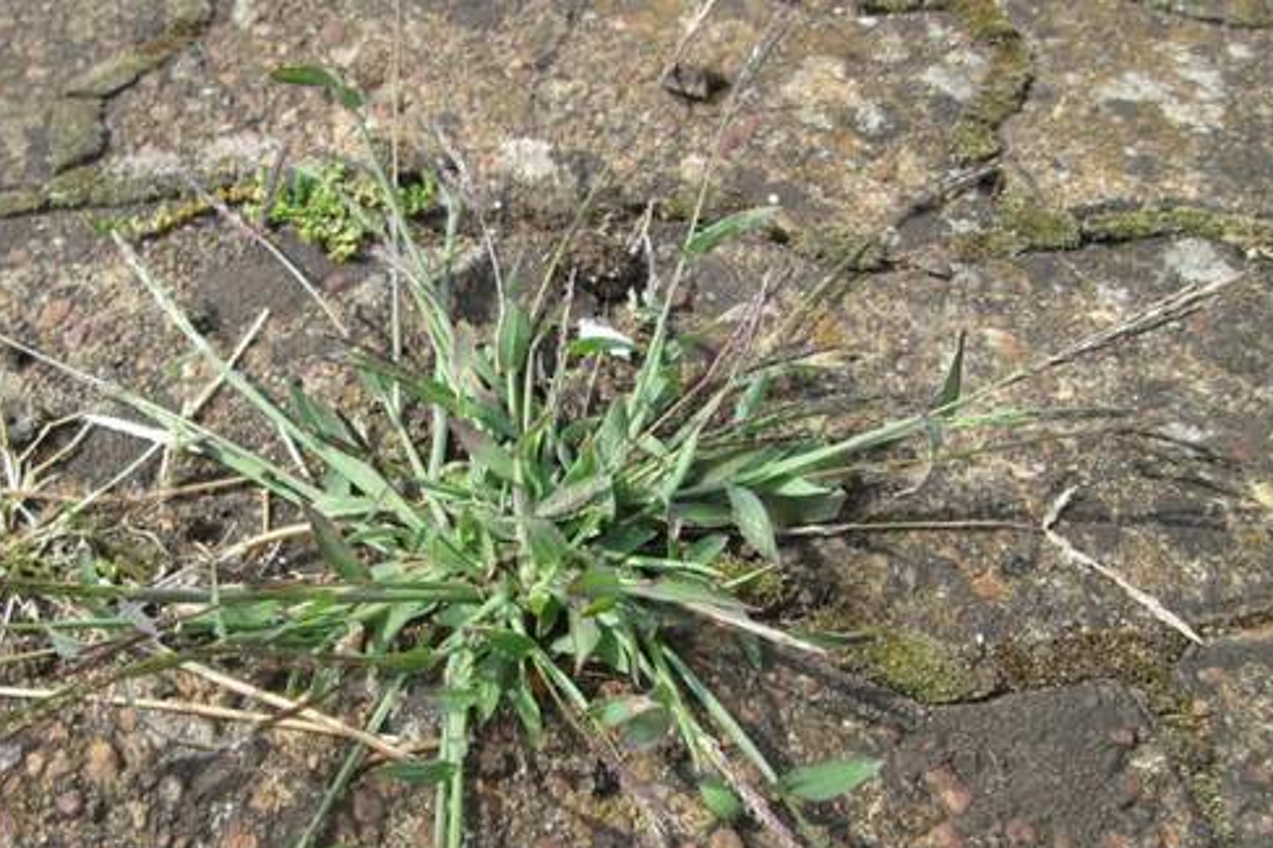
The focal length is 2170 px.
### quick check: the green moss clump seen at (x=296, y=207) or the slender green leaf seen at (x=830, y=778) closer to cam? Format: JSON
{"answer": "slender green leaf"}

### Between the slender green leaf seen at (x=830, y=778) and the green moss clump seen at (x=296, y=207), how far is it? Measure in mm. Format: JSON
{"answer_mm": 260}

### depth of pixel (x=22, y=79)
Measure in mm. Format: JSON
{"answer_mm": 710}

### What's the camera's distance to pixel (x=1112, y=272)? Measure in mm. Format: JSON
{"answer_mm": 642}

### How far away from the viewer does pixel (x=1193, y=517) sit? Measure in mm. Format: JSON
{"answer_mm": 591}

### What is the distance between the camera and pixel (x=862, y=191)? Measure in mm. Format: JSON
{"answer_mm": 664}

